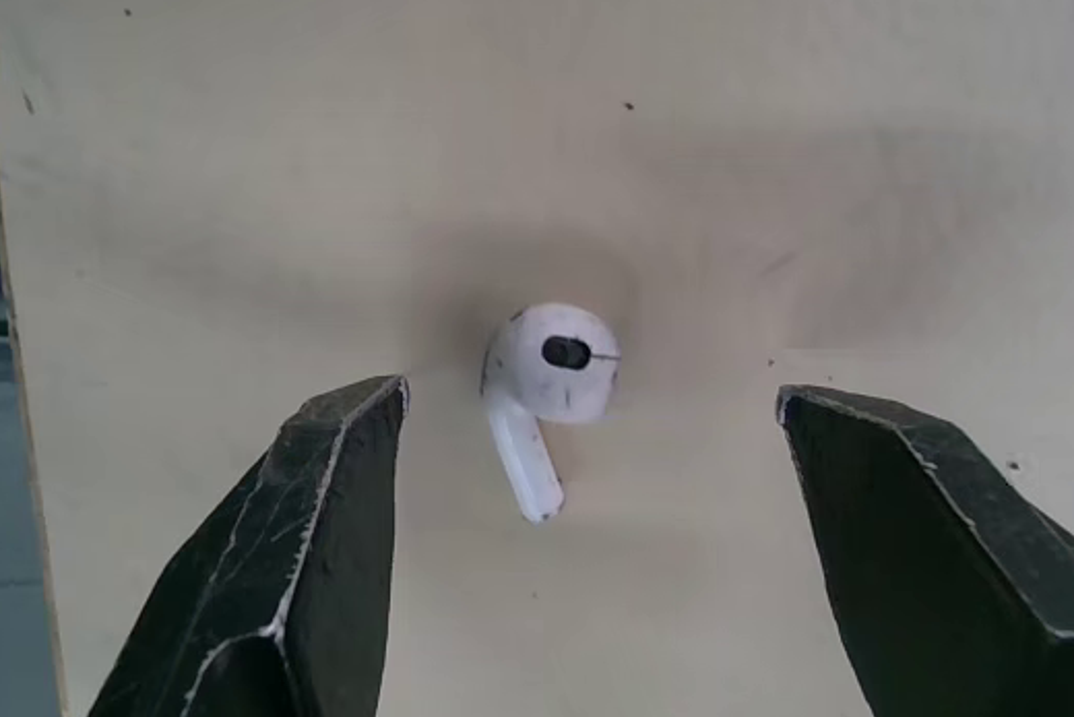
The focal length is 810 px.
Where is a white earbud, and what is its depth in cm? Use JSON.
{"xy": [550, 362], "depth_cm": 10.3}
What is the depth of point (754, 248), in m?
0.101
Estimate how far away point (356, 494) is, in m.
0.088
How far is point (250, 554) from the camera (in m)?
0.065
